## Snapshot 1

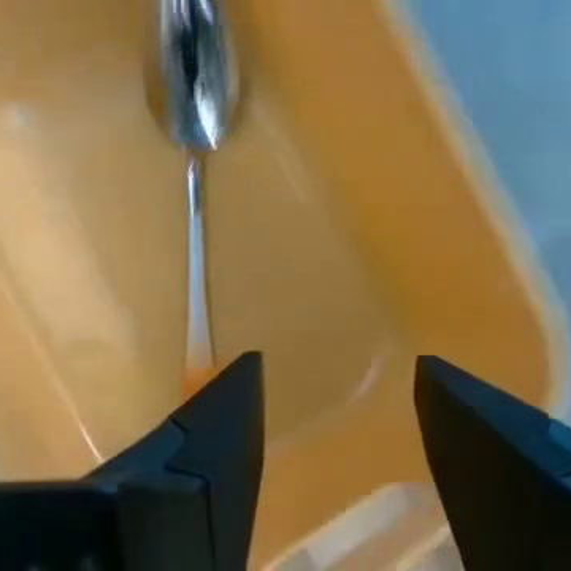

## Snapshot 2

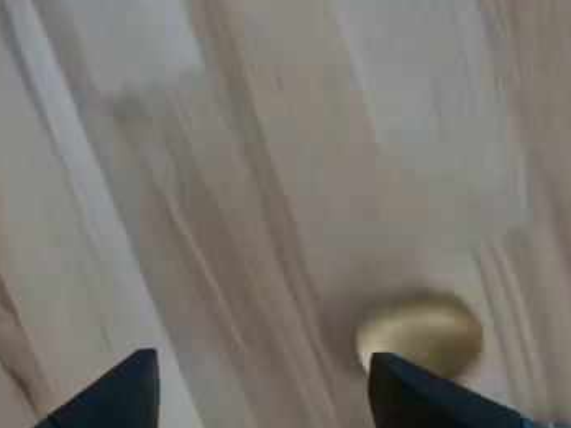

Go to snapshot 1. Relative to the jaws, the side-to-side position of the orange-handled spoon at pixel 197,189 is 5cm left.
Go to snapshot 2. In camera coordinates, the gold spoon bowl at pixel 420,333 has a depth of 18cm.
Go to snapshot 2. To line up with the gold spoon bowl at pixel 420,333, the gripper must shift right.
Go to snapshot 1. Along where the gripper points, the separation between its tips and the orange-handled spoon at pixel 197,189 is 9cm.
